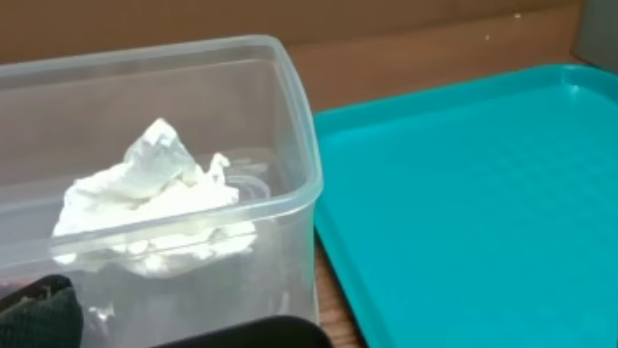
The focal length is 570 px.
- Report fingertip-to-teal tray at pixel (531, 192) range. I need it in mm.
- Distance is 313 millimeters.
